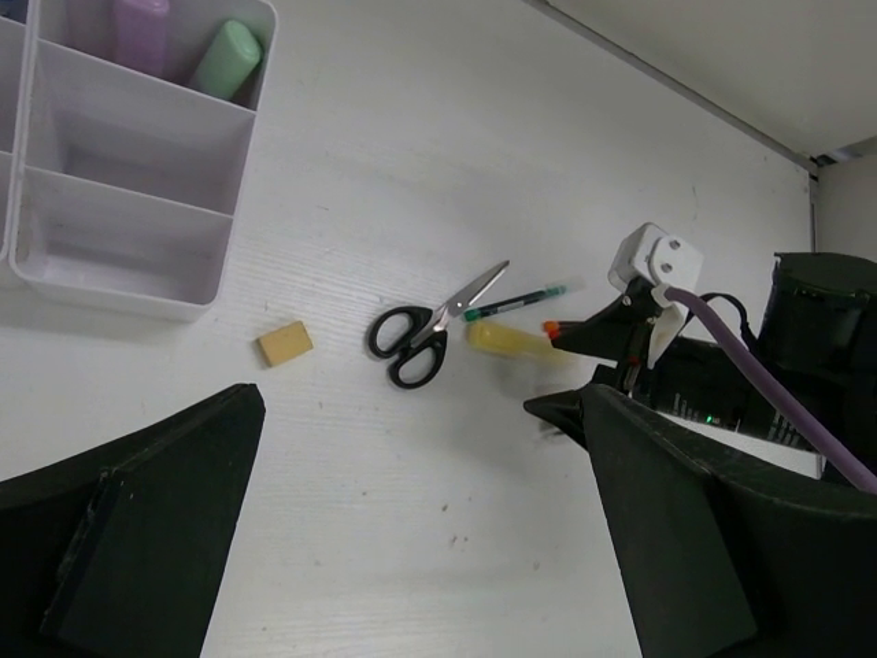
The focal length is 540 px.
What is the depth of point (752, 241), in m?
0.688
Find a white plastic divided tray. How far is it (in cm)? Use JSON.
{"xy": [124, 161], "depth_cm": 32.7}
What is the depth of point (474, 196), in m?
0.475
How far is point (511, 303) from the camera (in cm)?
47.5
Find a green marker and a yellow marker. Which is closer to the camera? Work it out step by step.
Green marker: pixel (233, 58), depth: about 27.0 cm
Yellow marker: pixel (488, 336), depth: about 45.0 cm
Depths: 27.0 < 45.0
Answer: green marker
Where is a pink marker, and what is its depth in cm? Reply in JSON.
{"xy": [141, 19], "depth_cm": 26.0}
